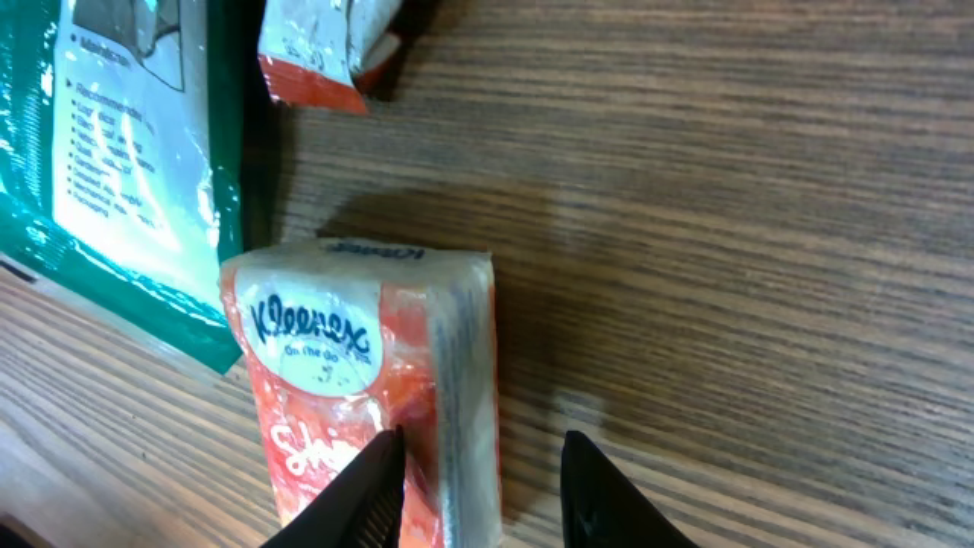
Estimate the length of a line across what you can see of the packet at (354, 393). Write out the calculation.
Real span ≈ 5.1 cm
Edge pixels: (256, 397), (495, 389)
Span in pixels = sqrt((495 - 256)^2 + (397 - 389)^2) = 239 px
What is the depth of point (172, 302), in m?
0.14
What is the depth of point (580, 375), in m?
0.10
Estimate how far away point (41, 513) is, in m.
0.28
